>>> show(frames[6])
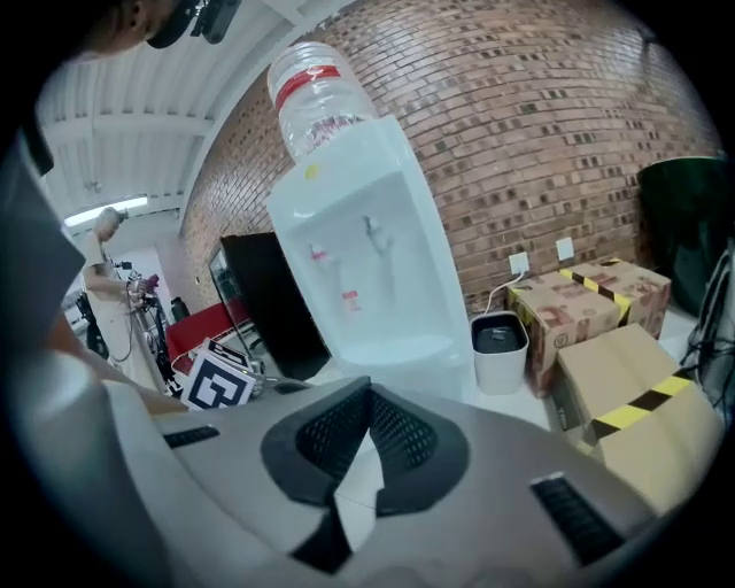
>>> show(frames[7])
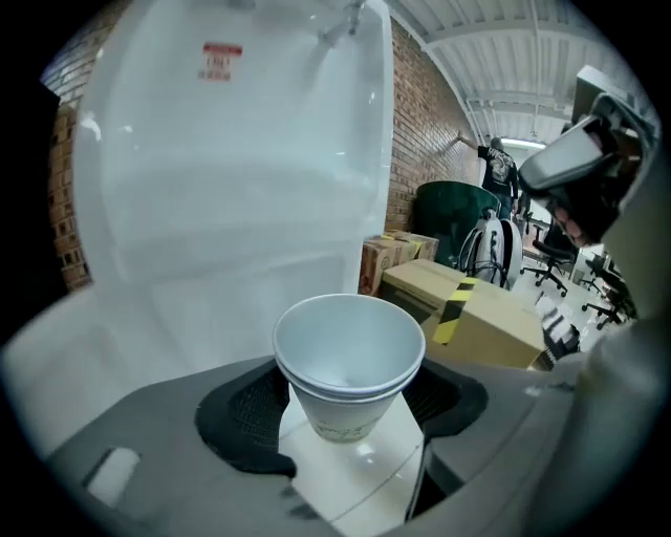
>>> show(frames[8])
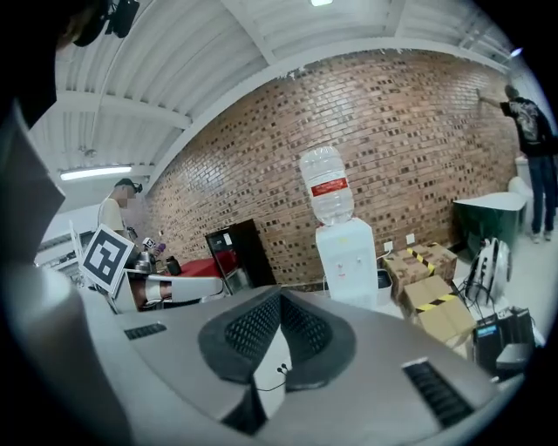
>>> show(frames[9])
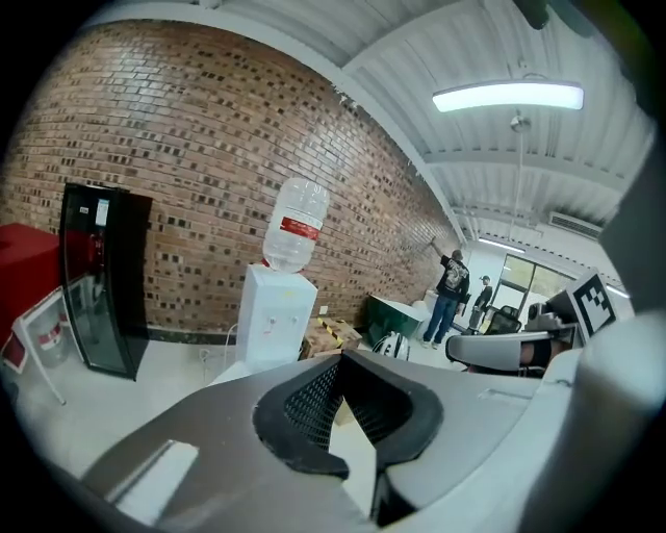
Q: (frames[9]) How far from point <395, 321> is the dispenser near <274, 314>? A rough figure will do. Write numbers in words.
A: one hundred thirty-five centimetres
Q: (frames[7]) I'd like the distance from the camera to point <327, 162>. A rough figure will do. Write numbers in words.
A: fourteen centimetres
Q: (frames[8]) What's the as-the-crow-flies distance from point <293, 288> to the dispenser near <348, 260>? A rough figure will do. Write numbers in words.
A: one hundred five centimetres
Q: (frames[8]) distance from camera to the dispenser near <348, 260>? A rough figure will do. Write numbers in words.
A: sixty-four centimetres
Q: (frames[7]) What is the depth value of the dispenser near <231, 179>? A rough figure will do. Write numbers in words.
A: nine centimetres
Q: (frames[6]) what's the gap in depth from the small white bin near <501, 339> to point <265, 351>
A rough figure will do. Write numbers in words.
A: thirty-three centimetres
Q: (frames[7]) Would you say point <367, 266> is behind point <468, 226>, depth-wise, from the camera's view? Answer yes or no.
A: no
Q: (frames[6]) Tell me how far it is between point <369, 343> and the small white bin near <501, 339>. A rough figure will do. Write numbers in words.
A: fifty-seven centimetres
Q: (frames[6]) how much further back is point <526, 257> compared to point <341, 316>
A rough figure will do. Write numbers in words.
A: twenty-five centimetres
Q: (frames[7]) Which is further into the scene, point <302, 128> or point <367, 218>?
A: point <367, 218>
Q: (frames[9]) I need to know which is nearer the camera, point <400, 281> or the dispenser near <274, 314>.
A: the dispenser near <274, 314>
